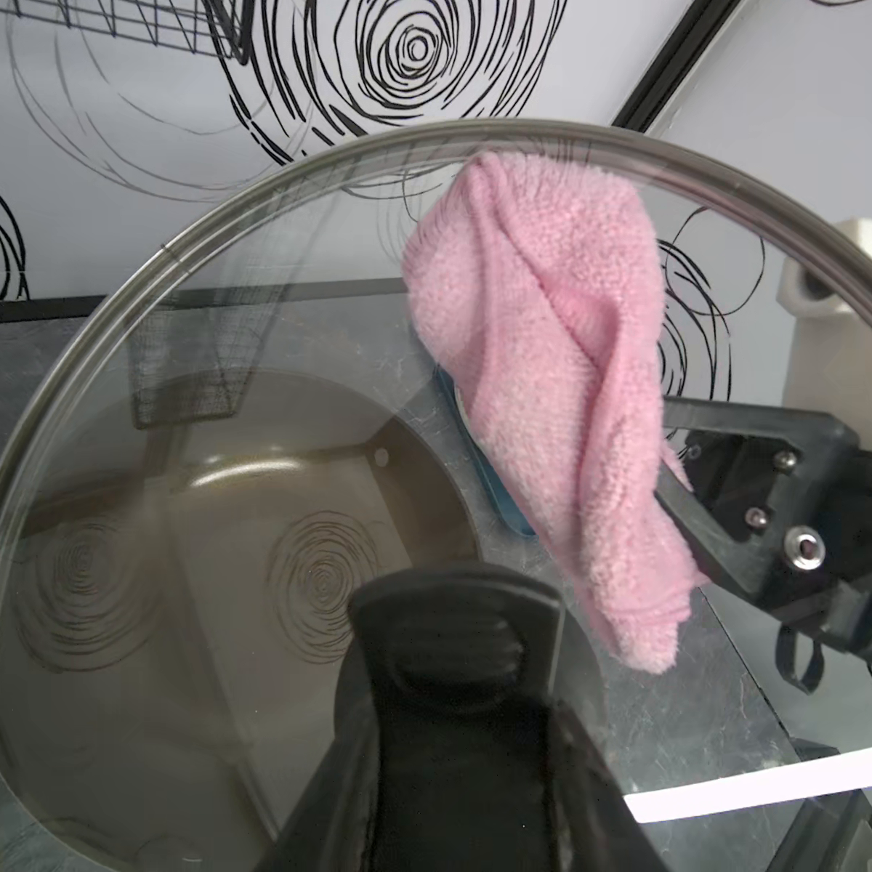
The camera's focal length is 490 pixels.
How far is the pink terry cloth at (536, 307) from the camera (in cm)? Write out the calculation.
True size: about 12.7 cm
Edges: (516, 154), (574, 581)
Size in the image = sqrt((574 - 516)^2 + (581 - 154)^2) = 431 px
Depth = focal length * true size / size in the image = 490 * 12.7 / 431 = 14.4 cm
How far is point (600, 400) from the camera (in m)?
0.14
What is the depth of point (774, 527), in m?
0.17
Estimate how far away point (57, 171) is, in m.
0.38
